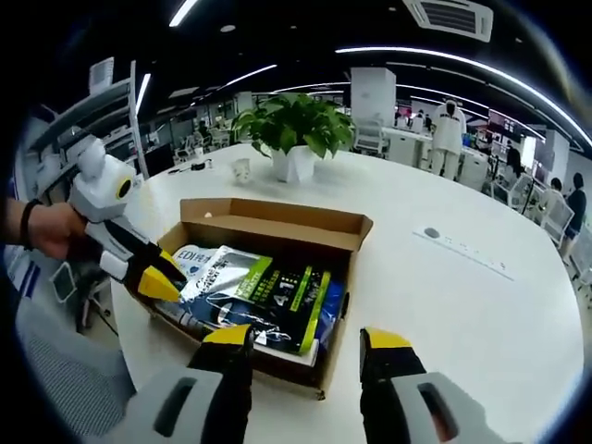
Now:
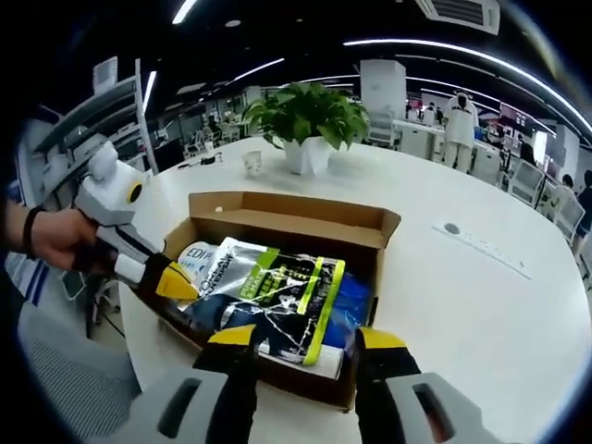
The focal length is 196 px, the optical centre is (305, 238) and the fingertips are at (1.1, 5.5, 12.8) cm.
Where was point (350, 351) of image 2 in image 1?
[325, 342]
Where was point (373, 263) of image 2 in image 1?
[346, 264]
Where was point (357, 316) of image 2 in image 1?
[331, 311]
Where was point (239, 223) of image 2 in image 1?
[227, 228]
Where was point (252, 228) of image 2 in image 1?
[239, 232]
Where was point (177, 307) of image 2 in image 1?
[170, 304]
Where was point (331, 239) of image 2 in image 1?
[311, 242]
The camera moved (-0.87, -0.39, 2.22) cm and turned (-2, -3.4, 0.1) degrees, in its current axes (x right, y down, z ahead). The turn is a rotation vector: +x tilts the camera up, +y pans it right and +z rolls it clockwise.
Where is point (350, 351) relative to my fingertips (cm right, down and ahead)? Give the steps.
Same point in image 1: (325, 342)
Lens distortion: too large to triangulate
Depth ~ 14.2 cm
Right of the camera ~ 3.7 cm
Down from the camera ~ 9.5 cm
Offset = (right, down, depth) - fingertips = (3.7, 9.5, 14.2) - (1.1, 5.5, 12.8) = (2.6, 4.0, 1.4) cm
Would closing now pinch that exact spot? no
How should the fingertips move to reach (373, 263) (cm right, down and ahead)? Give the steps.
Same point in image 1: (346, 264)
Lens distortion: too large to triangulate
Depth ~ 19.8 cm
Right of the camera ~ 7.1 cm
Down from the camera ~ 2.6 cm
Offset = (right, down, depth) - fingertips = (7.1, 2.6, 19.8) - (1.1, 5.5, 12.8) = (6.0, -2.9, 7.0) cm
Would closing now pinch that exact spot? no
